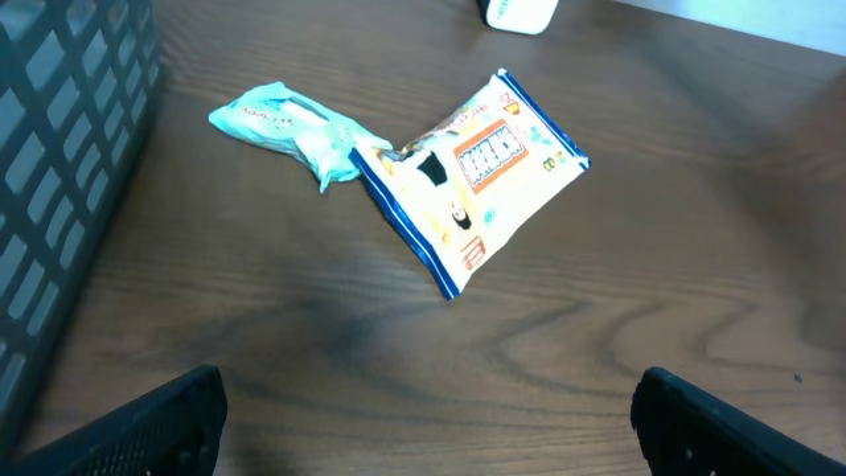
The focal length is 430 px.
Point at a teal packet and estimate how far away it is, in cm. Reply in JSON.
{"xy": [280, 120], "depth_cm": 33.7}
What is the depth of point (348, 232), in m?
0.329
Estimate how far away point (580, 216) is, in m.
0.405
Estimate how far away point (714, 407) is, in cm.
7.2
